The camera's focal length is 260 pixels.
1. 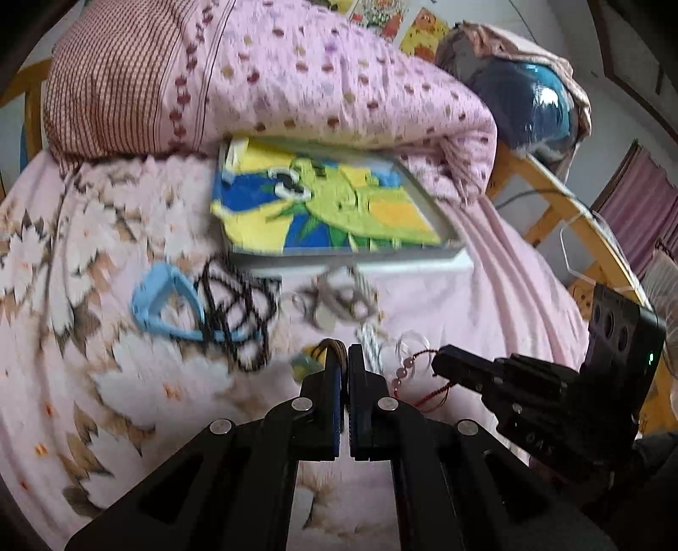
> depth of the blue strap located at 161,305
17.7 centimeters
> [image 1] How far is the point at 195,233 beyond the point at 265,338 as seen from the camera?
4.3 centimeters
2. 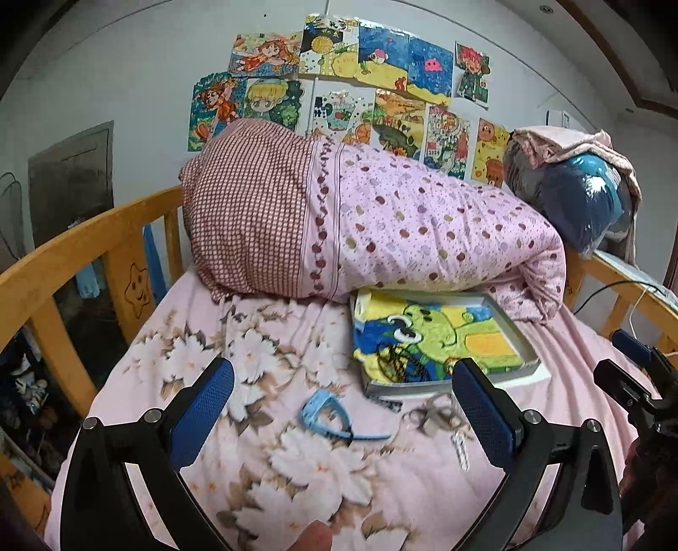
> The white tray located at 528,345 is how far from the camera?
41.3 centimeters
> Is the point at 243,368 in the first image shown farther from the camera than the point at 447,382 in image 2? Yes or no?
no
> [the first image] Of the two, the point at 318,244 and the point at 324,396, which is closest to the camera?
the point at 324,396
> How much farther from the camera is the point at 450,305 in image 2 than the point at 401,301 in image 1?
27.0 centimeters
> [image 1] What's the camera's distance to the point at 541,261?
50.6 centimeters
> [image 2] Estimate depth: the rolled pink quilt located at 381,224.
48.6 centimeters
